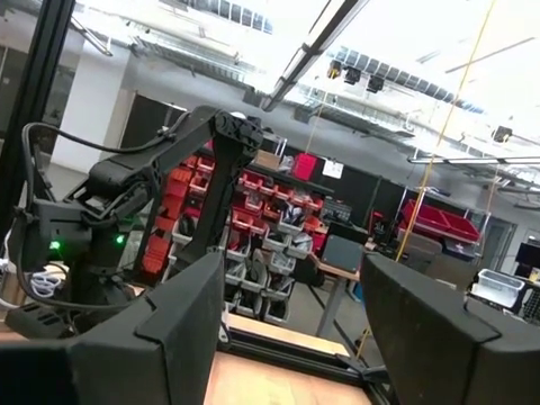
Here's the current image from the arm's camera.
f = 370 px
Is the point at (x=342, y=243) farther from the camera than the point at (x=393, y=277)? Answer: yes
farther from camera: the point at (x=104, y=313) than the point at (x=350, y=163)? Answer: no
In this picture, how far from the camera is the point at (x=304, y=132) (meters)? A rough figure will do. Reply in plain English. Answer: It's roughly 5.0 m from the lens.
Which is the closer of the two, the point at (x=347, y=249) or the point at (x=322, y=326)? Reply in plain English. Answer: The point at (x=347, y=249) is the nearer one.
